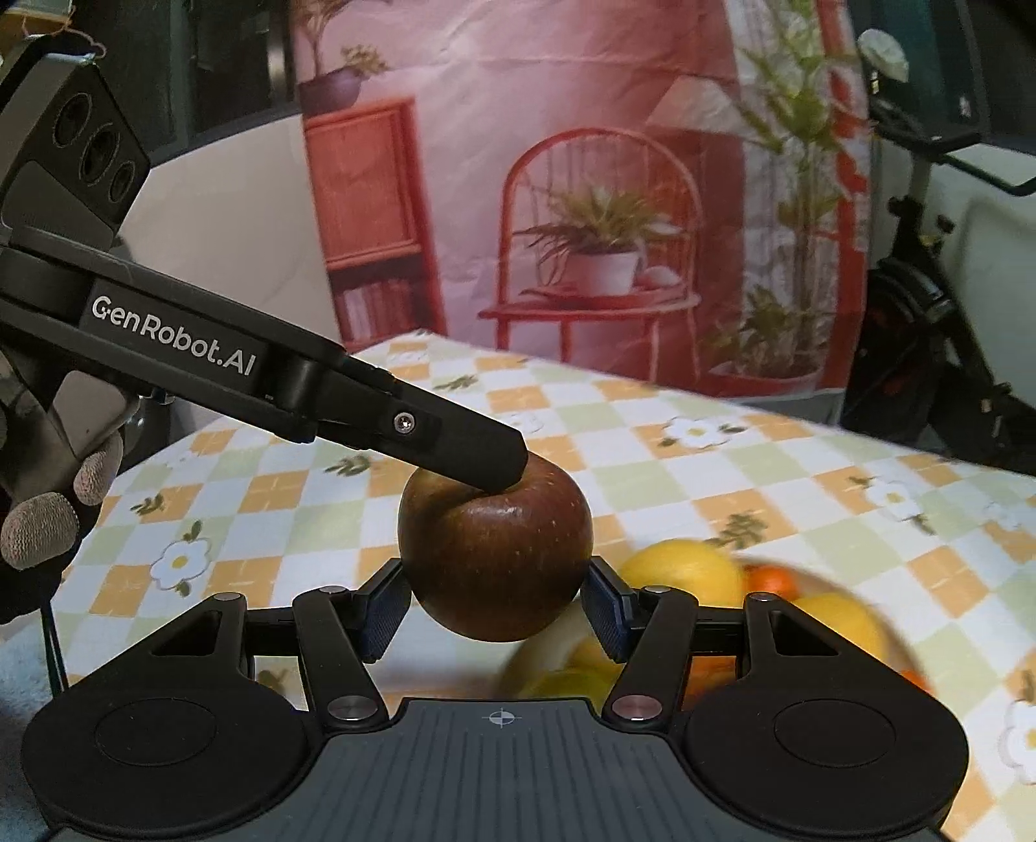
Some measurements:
- required jaw opening for the dark red-brown apple: 5.2 cm.
